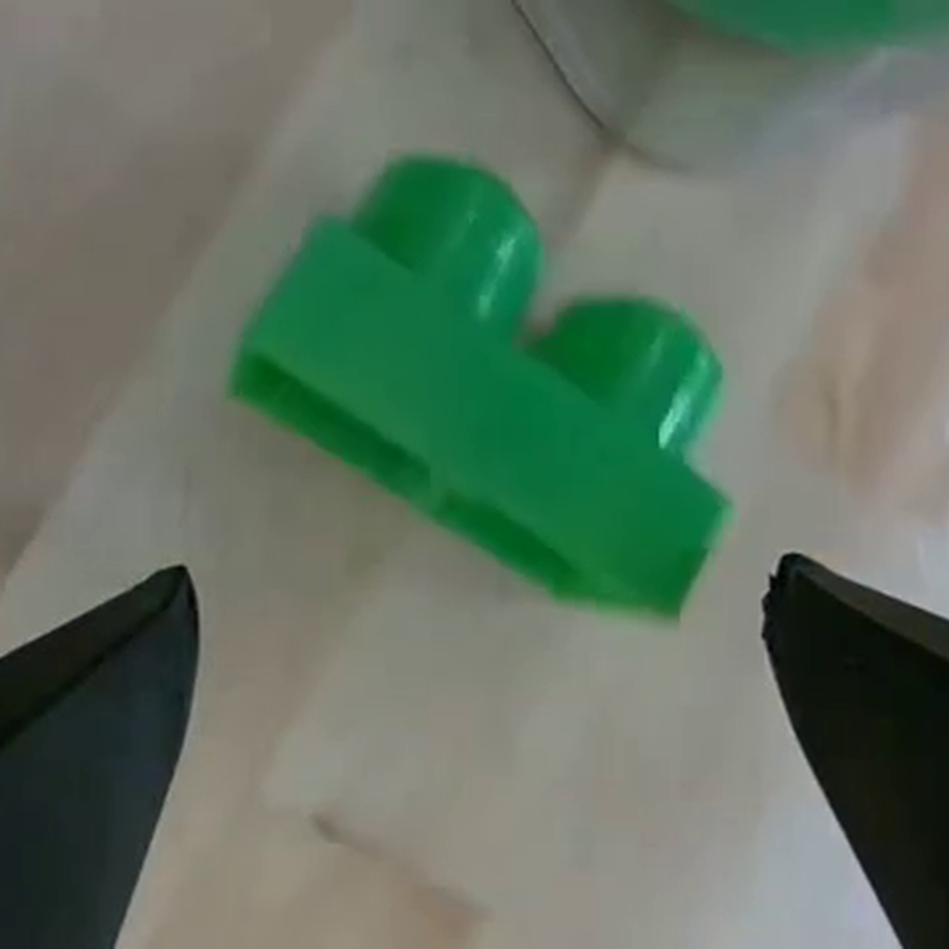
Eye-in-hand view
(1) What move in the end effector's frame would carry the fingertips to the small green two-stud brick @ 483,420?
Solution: 0.3 cm left, then 2.4 cm up, then 0.7 cm forward.
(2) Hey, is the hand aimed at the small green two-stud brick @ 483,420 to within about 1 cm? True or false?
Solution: False.
